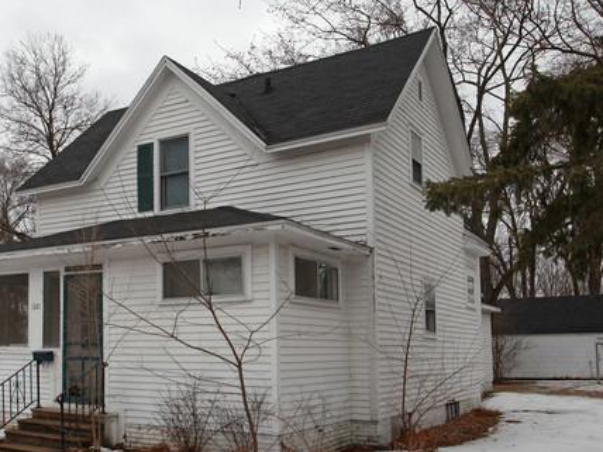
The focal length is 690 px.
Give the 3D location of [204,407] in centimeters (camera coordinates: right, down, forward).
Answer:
(-136, 256, 963)

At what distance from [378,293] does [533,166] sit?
135 inches

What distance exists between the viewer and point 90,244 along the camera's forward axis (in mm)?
10070

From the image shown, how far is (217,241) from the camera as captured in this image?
9.95 meters

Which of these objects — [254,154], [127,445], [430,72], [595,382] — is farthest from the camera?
[595,382]

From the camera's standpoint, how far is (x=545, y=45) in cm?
2471

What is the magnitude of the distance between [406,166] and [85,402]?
22.9 feet

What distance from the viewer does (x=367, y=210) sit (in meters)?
11.2

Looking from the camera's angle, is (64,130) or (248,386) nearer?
(248,386)

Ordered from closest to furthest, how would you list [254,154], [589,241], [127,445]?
1. [589,241]
2. [127,445]
3. [254,154]

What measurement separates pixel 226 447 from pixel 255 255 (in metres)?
2.70

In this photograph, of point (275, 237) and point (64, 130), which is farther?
point (64, 130)

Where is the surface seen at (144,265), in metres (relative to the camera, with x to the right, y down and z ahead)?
(-2.44, 0.61, 10.63)

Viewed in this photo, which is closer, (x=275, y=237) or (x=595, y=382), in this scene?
(x=275, y=237)

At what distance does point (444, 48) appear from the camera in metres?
26.2

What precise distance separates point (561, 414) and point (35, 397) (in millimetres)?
11367

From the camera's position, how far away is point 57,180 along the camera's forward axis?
1381cm

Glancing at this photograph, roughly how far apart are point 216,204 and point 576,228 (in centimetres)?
602

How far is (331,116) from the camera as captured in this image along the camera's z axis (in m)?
11.8

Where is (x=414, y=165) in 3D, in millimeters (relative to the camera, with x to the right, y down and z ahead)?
(2180, -1171, 13594)

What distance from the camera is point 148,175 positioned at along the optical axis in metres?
12.9

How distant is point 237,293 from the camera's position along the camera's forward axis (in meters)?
9.92

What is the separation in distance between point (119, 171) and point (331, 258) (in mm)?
4904
